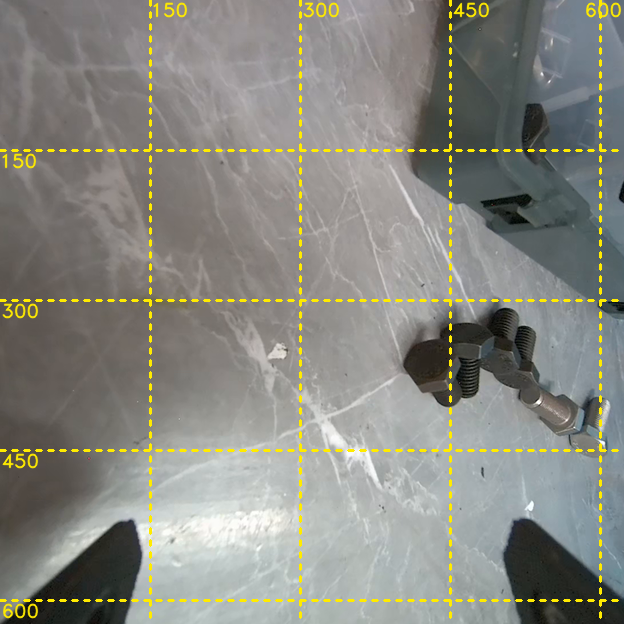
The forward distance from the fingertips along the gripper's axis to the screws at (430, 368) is 83 millimeters.
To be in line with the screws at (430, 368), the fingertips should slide 49 millimeters right.
